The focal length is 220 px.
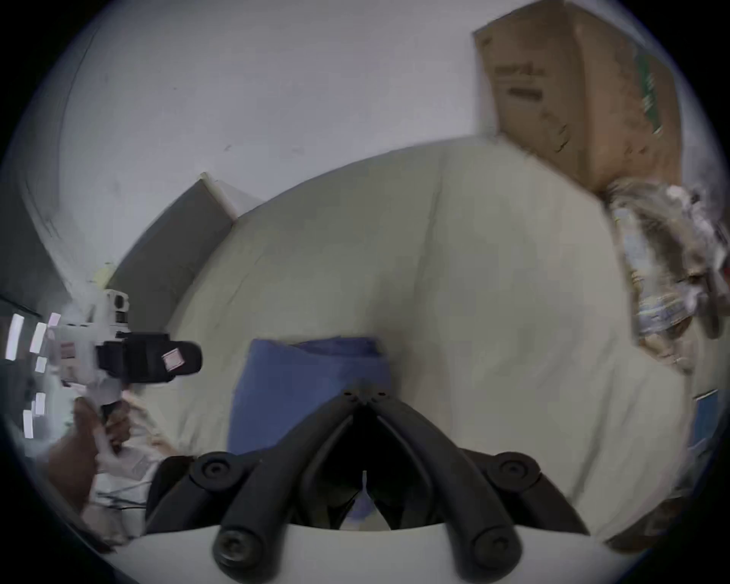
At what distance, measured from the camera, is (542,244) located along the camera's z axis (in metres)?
0.276

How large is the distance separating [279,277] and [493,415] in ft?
1.570

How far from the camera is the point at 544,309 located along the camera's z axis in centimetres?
21.6

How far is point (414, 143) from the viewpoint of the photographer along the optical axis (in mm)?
795

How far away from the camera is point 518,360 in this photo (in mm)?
197

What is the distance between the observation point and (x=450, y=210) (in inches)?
16.32

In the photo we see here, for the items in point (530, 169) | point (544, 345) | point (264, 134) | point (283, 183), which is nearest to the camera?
point (544, 345)

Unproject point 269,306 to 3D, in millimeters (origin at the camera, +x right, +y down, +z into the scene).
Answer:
(-199, 29, 422)

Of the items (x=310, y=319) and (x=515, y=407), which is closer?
(x=515, y=407)

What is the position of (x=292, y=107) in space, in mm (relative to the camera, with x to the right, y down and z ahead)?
(-322, -826, 697)

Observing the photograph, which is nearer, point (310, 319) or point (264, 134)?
point (310, 319)

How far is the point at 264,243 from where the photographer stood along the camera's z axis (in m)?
0.658

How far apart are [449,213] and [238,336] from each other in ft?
1.670

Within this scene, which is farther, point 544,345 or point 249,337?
point 249,337

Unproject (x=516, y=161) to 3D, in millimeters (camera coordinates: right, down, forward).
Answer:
(475, -409, 483)

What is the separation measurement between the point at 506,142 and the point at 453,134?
232mm

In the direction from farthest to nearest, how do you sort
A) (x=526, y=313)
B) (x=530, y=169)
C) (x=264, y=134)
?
(x=264, y=134) → (x=530, y=169) → (x=526, y=313)

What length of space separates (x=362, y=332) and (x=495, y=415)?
0.202 m

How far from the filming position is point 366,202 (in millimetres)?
564

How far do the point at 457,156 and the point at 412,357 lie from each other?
27.81 inches

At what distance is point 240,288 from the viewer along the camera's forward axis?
0.530m

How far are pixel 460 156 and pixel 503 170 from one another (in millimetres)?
199

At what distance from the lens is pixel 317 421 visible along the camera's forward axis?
0.067 meters
